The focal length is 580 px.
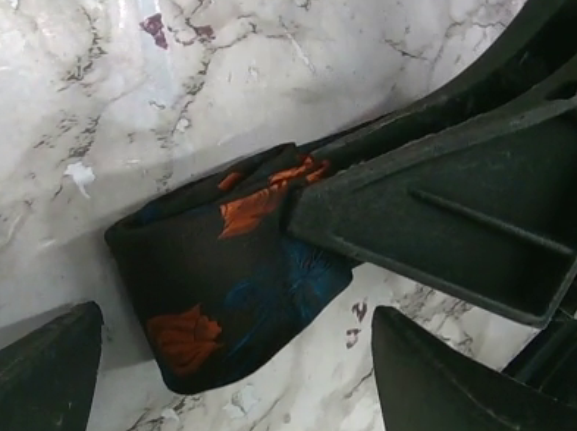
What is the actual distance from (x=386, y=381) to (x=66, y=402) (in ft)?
0.23

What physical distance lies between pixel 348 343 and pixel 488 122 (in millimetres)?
110

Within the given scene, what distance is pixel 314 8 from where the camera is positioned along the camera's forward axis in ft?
0.67

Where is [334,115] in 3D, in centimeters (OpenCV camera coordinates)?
(1.7, -3.7, 21.5)

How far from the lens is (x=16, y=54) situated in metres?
0.13

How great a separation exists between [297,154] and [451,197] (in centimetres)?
4.7

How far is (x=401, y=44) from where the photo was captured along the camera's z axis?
0.24 meters

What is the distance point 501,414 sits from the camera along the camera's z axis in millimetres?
79

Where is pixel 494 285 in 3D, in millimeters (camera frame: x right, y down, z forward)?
(61, 21, 174)

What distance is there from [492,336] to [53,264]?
26.6 cm

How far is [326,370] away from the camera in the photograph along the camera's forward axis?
0.22 m

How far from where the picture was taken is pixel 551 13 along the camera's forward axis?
0.624ft

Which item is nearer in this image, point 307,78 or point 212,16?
point 212,16

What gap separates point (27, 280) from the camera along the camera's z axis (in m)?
0.14

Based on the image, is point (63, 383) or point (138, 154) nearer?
point (63, 383)

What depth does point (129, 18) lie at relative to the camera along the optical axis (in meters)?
0.15

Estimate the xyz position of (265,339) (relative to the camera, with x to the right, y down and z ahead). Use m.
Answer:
(-0.006, 0.032, 0.147)

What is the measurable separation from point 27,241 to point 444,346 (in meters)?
0.10

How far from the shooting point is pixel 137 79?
0.15 metres

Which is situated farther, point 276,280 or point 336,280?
point 336,280

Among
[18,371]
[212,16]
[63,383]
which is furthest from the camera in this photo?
[212,16]

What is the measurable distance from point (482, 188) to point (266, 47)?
8.1 centimetres

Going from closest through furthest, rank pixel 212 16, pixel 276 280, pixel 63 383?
pixel 63 383 < pixel 276 280 < pixel 212 16
